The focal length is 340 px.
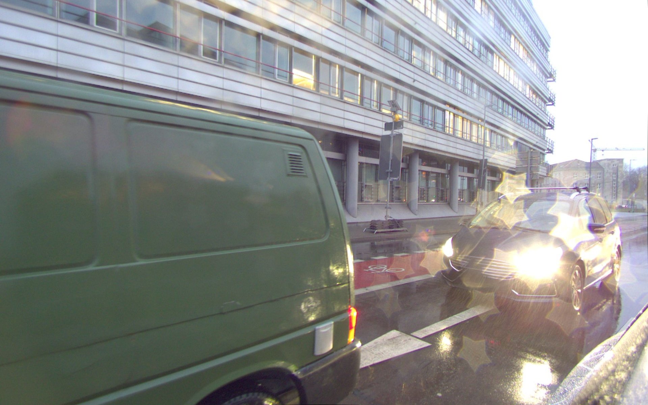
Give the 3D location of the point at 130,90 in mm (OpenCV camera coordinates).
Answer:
(-756, -416, 1337)

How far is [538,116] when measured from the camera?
3894cm

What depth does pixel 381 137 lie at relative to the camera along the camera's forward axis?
50.7 ft

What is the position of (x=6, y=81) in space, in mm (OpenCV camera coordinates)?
(-998, -358, 1067)

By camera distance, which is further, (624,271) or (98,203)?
(624,271)

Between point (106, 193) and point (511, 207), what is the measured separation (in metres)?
7.42

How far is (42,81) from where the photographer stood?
1.13 metres

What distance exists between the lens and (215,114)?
4.93 feet

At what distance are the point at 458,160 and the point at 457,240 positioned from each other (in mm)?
21642

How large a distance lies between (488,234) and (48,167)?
17.6ft

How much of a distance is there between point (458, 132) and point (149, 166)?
26.8 meters

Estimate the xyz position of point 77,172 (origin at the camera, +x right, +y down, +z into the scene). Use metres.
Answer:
(-0.83, -0.09, 1.15)

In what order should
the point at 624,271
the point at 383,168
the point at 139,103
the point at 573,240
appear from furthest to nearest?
the point at 383,168 > the point at 624,271 > the point at 573,240 > the point at 139,103

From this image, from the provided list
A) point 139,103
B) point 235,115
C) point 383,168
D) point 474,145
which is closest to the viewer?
point 139,103

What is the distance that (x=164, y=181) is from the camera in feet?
4.00

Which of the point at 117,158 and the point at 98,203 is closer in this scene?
the point at 98,203

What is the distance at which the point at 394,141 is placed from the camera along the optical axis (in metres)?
14.9

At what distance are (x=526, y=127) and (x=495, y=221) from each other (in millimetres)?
35829

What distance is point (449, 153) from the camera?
23.3m

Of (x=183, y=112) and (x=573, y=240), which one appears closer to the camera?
(x=183, y=112)

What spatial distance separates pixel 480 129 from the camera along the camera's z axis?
27.1 metres

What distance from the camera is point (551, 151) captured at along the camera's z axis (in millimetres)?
47083

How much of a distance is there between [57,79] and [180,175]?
504 millimetres
